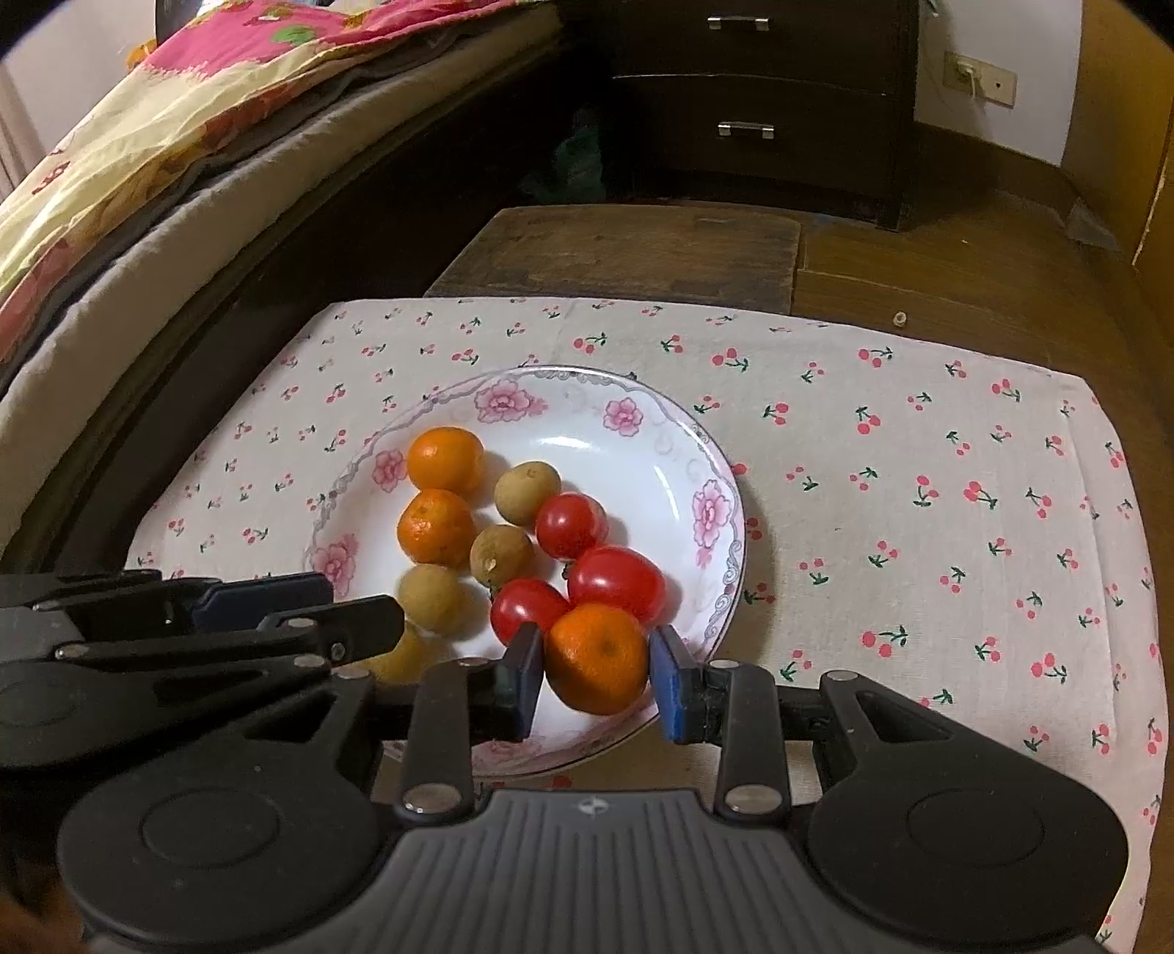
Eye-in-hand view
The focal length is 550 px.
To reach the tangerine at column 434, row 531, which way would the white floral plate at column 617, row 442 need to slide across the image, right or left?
left
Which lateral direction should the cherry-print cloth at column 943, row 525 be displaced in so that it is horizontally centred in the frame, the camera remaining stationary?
left
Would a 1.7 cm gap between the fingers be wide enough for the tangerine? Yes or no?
no
